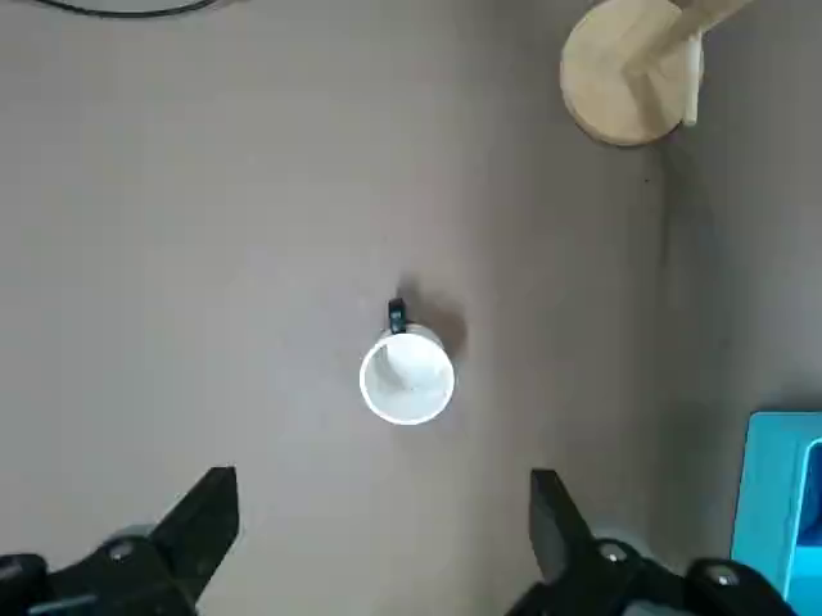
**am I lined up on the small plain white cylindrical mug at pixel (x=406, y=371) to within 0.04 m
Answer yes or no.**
No

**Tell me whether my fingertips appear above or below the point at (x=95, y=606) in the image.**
Above

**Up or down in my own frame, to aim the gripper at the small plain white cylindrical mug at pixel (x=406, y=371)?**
Down

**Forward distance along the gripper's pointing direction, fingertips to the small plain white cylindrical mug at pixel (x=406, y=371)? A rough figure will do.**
0.43 m

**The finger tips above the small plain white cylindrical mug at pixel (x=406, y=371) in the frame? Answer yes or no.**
No

